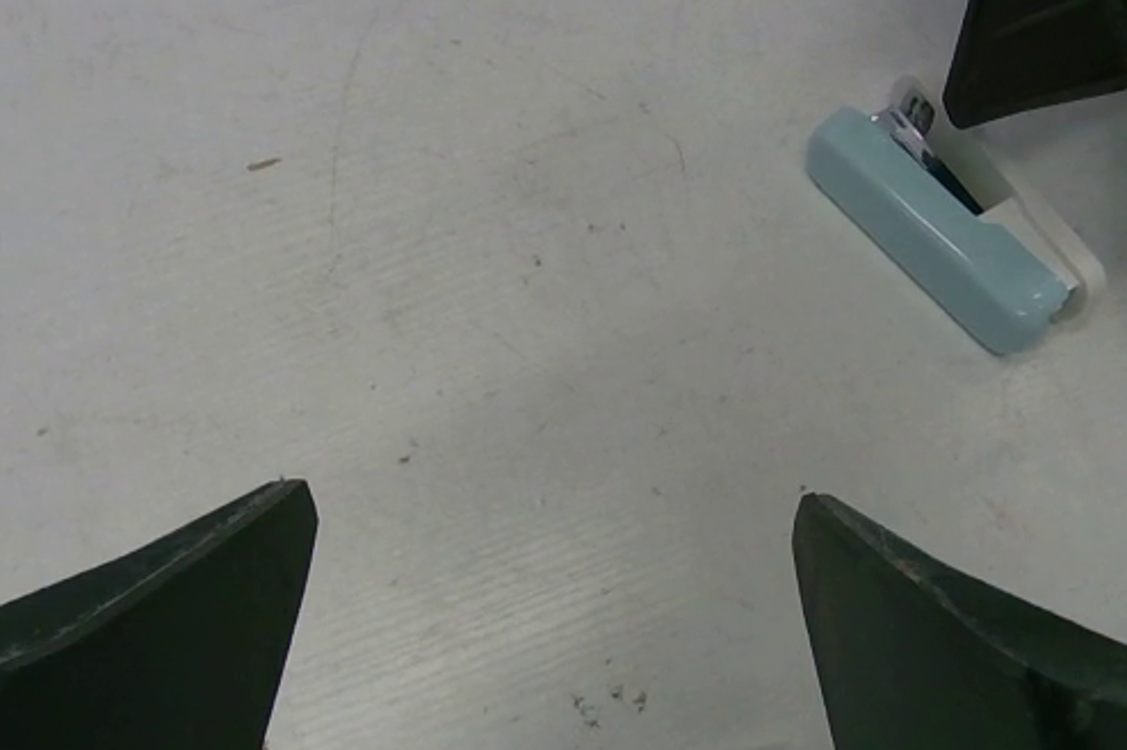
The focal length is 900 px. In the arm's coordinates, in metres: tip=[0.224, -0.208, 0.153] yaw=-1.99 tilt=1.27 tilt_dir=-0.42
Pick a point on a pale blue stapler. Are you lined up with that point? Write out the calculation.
Pale blue stapler: at (977, 238)
Going straight down, the gripper lands at: (563, 631)
Offset right in the image ~ 0.133 m
Offset up in the image ~ 0.122 m
Image right, in the arm's axes = (cos(yaw), sin(yaw)) = (cos(-1.99), sin(-1.99)) = (-0.407, -0.913)
Image up, in the arm's axes = (-sin(yaw), cos(yaw)) = (0.913, -0.407)
Move = offset right * image right + offset up * image up = 0.133 * (-0.407, -0.913) + 0.122 * (0.913, -0.407) = (0.057, -0.171) m
Target = tip + move = (0.224, -0.208) + (0.057, -0.171) = (0.281, -0.379) m
Distance to move = sqrt(0.057**2 + (-0.171)**2) = 0.180 m
Lined up (within 0.02 m)? 0.180 >= 0.02, so no
